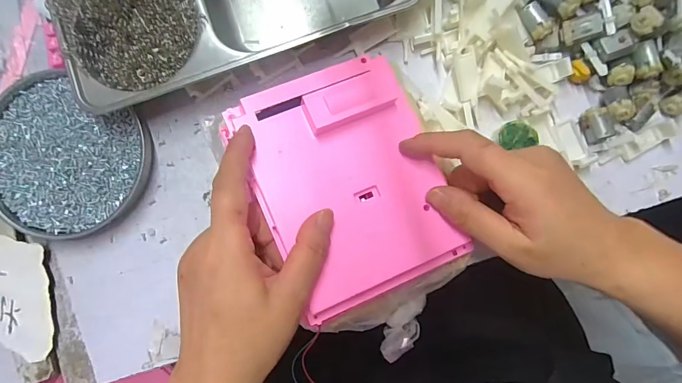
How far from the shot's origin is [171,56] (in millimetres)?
289

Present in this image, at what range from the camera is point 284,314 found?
0.21 m

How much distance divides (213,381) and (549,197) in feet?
0.70

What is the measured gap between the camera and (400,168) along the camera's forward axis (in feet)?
0.86

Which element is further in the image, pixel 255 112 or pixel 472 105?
pixel 472 105

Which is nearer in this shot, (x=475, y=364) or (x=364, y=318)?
(x=364, y=318)

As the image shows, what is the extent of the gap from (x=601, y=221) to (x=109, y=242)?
0.36 m

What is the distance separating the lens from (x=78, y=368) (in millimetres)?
308

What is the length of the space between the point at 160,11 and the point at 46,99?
0.413 ft

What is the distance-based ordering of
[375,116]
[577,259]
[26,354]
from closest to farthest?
[577,259], [375,116], [26,354]

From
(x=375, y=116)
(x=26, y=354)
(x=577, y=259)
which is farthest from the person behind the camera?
(x=26, y=354)

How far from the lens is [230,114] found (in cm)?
26.2

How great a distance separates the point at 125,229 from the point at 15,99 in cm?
14.0

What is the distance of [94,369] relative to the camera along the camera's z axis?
0.31 meters

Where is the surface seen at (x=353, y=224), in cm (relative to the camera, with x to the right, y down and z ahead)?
(0.8, 2.2, 25.3)

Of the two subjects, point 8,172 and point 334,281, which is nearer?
point 334,281

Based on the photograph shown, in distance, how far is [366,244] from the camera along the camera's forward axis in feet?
0.83

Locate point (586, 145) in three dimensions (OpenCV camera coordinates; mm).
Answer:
(205, -38, 327)

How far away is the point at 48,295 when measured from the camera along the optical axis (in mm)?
303

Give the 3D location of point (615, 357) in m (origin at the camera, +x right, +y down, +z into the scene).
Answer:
(0.384, 0.233, 0.546)

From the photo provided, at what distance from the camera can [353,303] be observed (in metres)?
0.25

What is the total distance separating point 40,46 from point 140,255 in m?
0.21

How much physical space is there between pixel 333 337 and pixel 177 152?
0.24m
